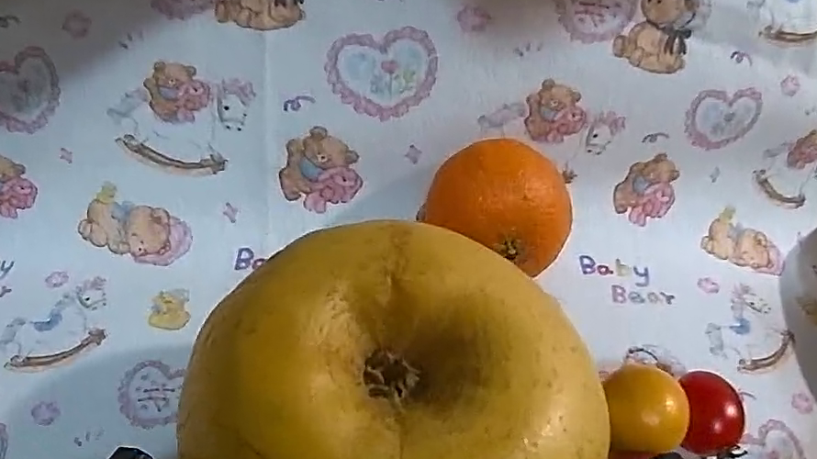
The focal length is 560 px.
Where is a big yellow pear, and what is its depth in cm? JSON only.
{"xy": [394, 430], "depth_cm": 8.4}
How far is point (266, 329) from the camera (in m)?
0.09
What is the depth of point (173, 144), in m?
0.19
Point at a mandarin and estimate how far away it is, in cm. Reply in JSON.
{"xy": [496, 193], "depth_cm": 17.3}
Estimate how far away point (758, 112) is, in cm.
18.4
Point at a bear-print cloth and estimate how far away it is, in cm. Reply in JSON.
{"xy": [139, 127], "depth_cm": 18.4}
